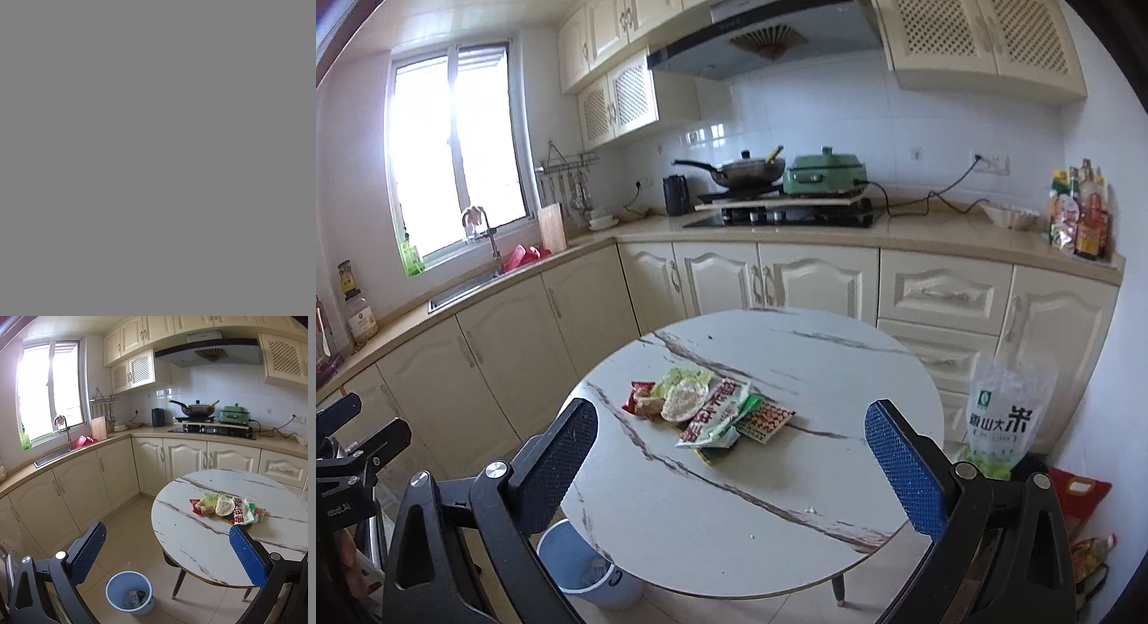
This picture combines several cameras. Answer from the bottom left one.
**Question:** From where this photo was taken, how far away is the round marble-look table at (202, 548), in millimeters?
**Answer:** 296 mm

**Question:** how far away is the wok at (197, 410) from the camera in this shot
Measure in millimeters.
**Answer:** 1240 mm

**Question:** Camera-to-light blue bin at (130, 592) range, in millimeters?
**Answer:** 696 mm

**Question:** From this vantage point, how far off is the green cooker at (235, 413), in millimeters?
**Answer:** 986 mm

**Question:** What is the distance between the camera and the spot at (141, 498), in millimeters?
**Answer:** 1814 mm

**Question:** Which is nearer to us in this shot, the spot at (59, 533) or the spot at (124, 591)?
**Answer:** The spot at (124, 591)

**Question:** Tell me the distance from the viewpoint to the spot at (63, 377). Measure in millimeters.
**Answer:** 1397 mm

